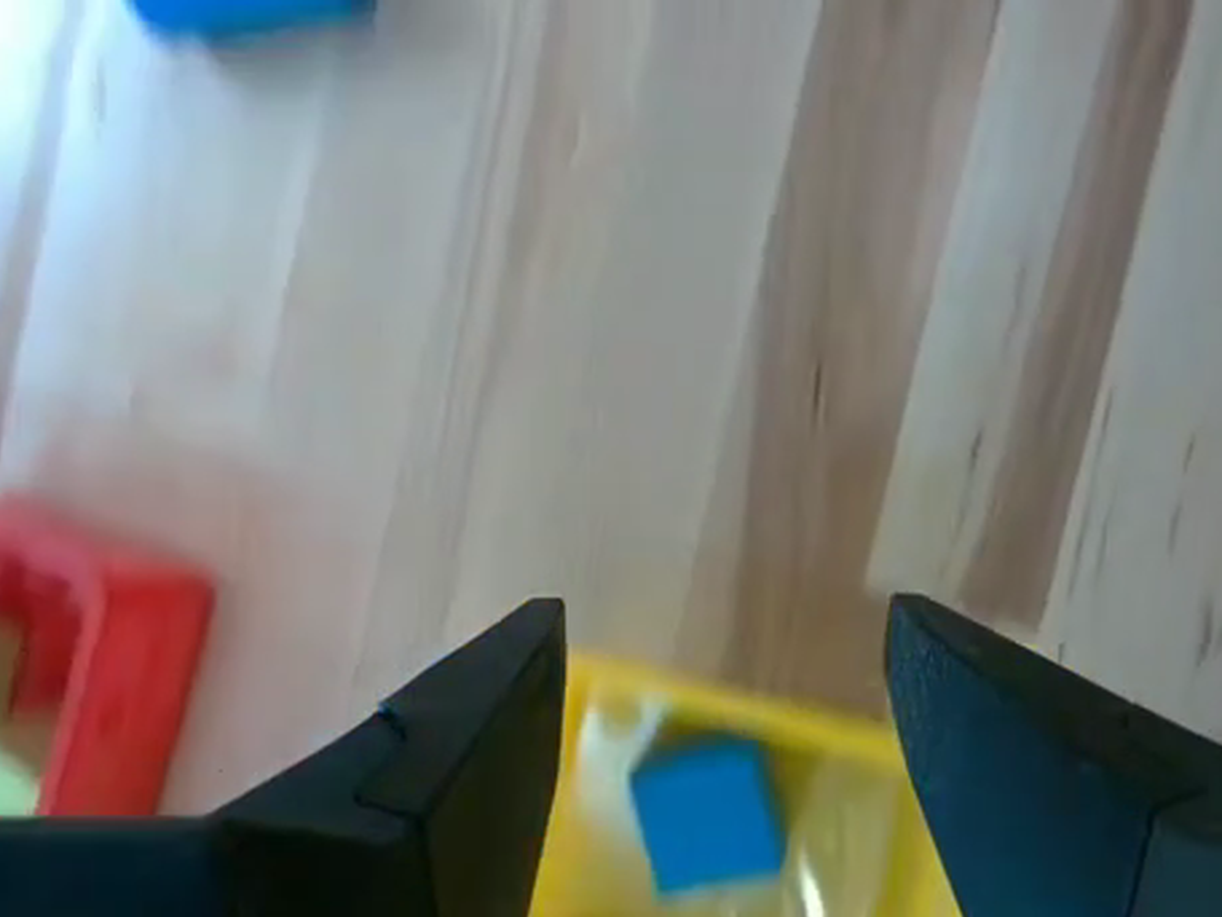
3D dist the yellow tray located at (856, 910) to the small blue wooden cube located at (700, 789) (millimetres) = 63
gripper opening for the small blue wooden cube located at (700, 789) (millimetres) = 31
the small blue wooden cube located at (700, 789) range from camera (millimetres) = 199
